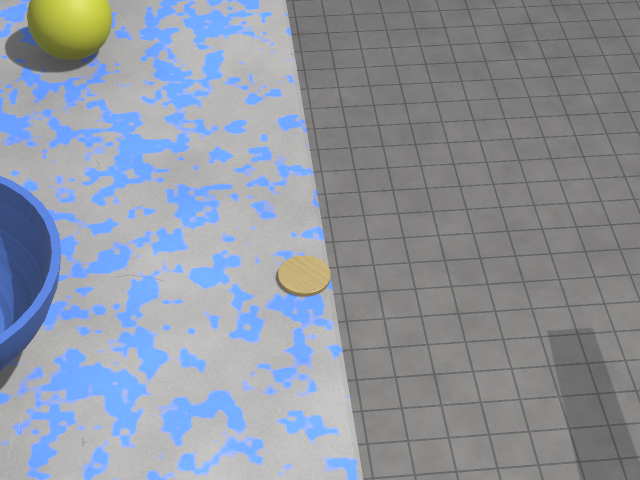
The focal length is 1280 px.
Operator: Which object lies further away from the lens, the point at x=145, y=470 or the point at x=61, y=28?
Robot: the point at x=61, y=28
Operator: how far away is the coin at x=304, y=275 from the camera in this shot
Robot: about 0.460 meters
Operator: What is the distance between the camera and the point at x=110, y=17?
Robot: about 0.541 meters
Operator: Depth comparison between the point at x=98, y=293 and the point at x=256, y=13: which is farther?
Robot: the point at x=256, y=13
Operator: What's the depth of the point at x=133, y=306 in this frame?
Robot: about 0.450 meters
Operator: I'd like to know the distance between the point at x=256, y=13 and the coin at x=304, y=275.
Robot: about 0.168 meters
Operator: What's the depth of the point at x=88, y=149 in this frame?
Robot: about 0.510 meters
